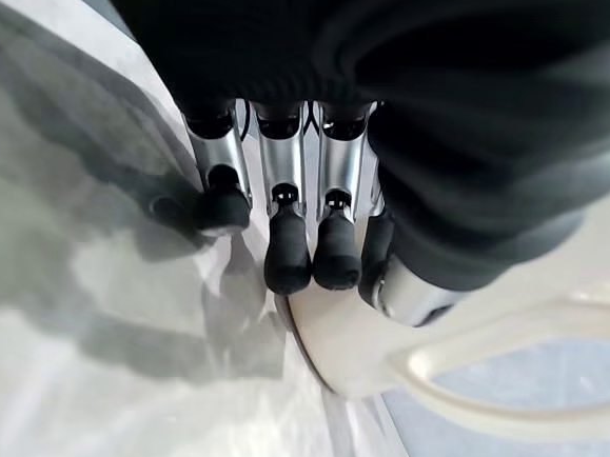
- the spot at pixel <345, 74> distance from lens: 2.6 in
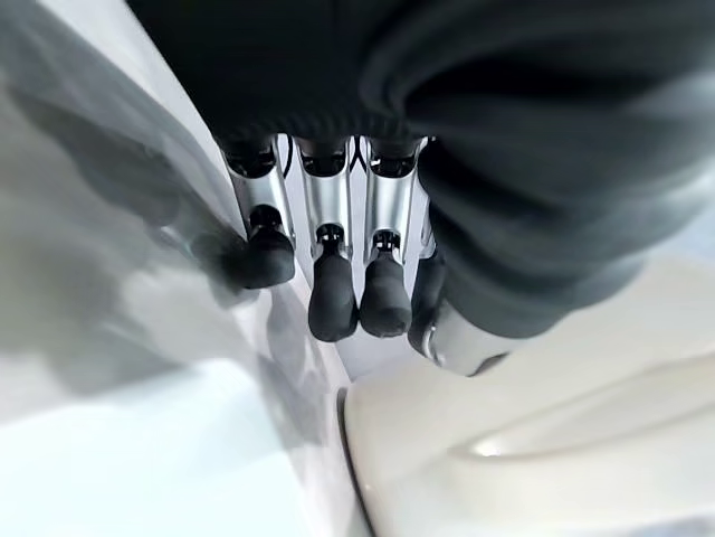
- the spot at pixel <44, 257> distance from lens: 2.7 in
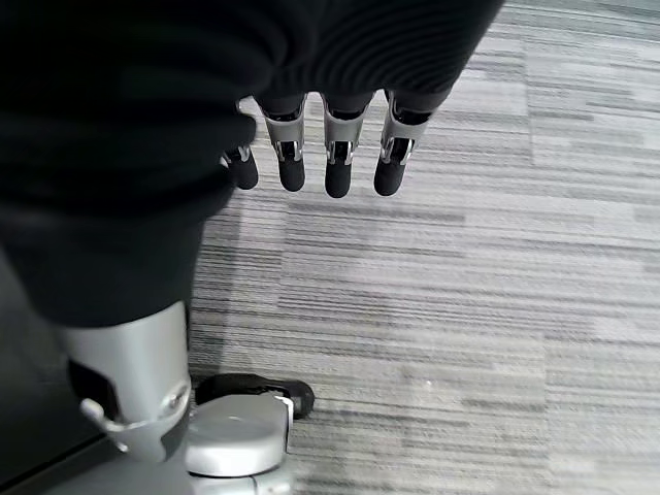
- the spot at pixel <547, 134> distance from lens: 25.0 in
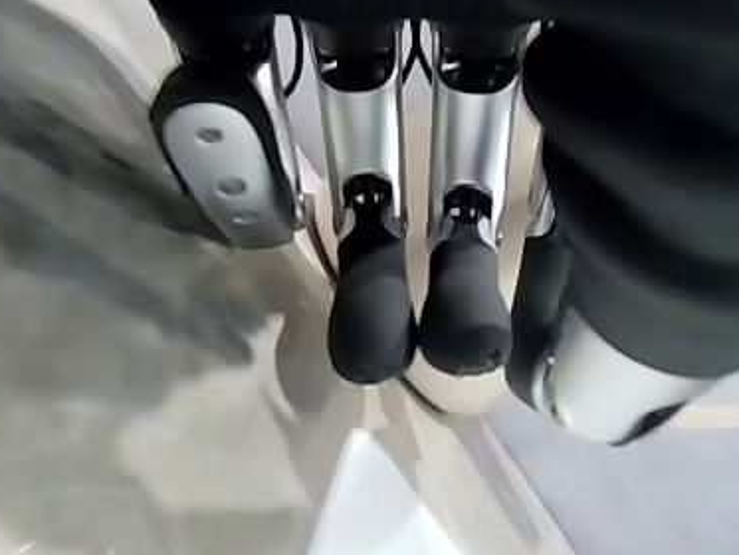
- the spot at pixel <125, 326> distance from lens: 4.1 in
